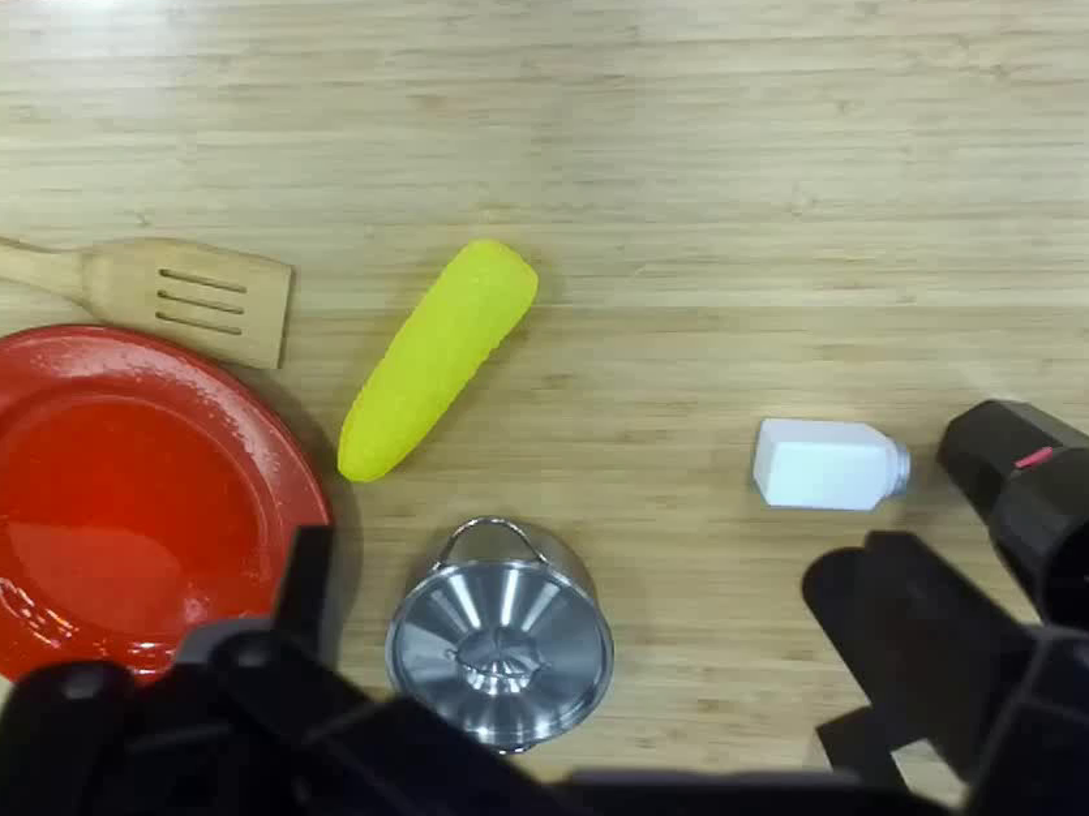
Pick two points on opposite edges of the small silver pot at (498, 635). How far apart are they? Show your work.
Real size ~ 11.9 cm
Opposite edges: (420, 579), (604, 693)
Size in pixels = sqrt((604 - 420)**2 + (693 - 579)**2) = 216 px
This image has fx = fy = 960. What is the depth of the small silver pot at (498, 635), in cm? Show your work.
Depth = focal length * real size / size in pixels = 960 * 11.9 / 216 = 52.9 cm
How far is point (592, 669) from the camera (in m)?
0.512
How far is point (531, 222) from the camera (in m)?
0.474
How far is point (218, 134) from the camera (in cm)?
47.0
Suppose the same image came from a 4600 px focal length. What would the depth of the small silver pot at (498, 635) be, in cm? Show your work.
Depth = focal length * real size / size in pixels = 4600 * 11.9 / 216 = 253.4 cm
